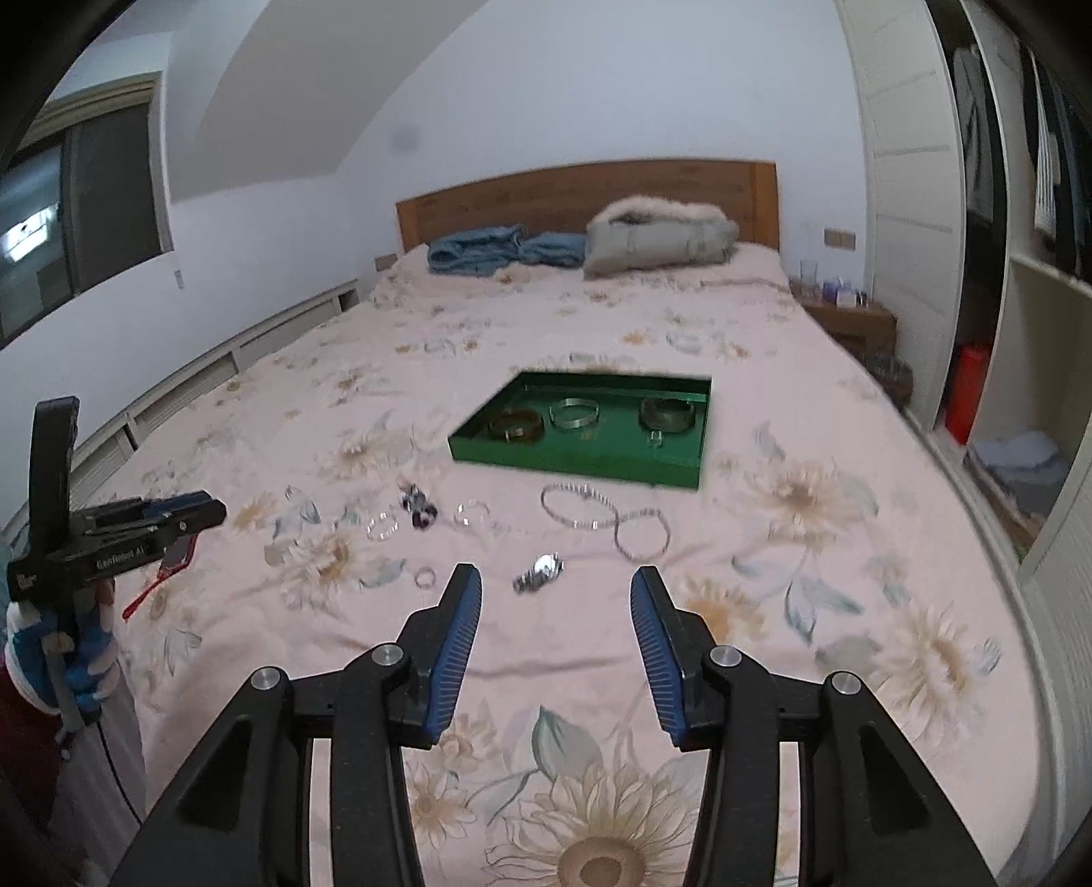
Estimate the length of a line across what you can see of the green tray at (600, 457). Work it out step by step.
True span ≈ 30.5 cm
Edge pixels: (482, 407), (704, 433)
Span in pixels = √((704 − 482)² + (433 − 407)²) = 224 px
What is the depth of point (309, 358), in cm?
112.8
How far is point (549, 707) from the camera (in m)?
0.255
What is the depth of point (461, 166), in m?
1.680
